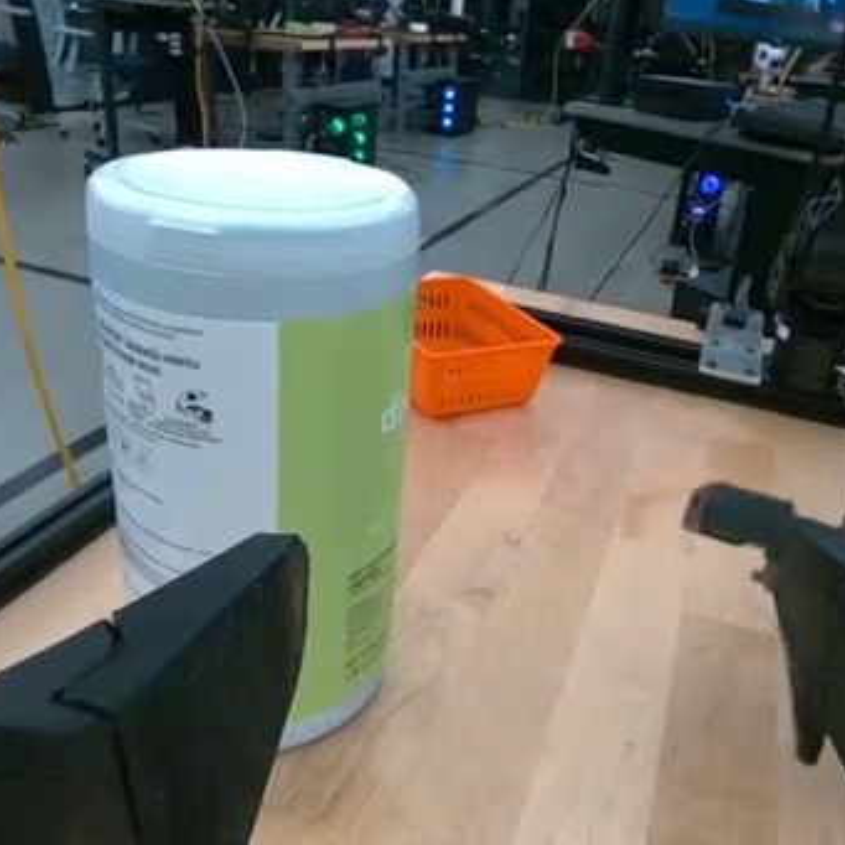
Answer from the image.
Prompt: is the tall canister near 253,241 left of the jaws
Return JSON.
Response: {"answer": true}

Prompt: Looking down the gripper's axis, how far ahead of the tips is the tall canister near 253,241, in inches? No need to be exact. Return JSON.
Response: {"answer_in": 5}

